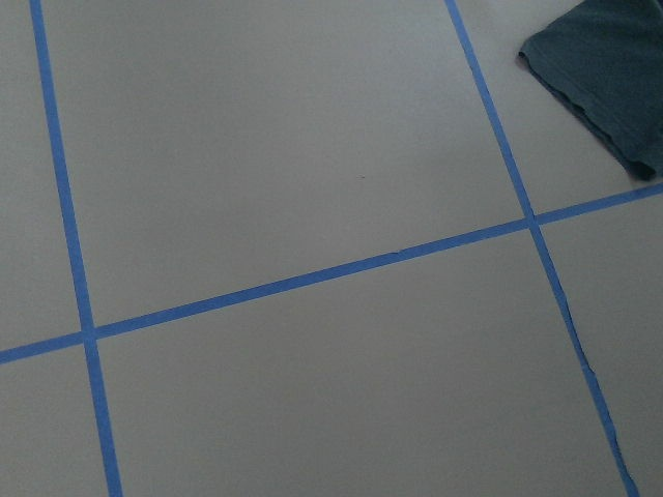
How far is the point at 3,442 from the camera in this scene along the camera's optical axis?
1.216ft

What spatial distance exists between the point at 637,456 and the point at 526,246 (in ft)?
0.664

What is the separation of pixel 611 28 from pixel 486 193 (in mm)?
241

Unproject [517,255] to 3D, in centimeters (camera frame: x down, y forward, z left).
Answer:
(0.4, 44.4, -17.1)

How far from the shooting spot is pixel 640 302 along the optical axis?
0.445 metres

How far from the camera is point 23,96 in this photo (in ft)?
1.422

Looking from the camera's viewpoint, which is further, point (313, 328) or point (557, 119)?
point (557, 119)

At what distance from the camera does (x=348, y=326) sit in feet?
1.362

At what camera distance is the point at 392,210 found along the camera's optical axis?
1.451 feet

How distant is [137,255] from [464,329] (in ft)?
0.954

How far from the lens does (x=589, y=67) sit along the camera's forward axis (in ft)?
1.623

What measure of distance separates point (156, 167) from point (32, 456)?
25.3cm

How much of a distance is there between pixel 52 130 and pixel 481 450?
0.465m

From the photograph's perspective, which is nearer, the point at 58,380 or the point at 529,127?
the point at 58,380

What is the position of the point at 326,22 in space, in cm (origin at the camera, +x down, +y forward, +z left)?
(-22.9, 48.0, 0.5)

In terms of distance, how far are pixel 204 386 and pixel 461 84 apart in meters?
0.371

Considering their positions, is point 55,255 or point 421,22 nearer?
point 55,255

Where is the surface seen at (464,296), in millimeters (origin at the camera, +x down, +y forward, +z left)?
(40, 431, -118)

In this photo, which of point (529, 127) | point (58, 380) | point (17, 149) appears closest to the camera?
point (58, 380)

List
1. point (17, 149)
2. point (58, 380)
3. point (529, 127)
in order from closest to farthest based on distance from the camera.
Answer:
1. point (58, 380)
2. point (17, 149)
3. point (529, 127)

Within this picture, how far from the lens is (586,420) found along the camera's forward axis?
0.416 metres

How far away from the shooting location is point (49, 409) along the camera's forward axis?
37.9 cm

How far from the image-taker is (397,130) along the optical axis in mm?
461
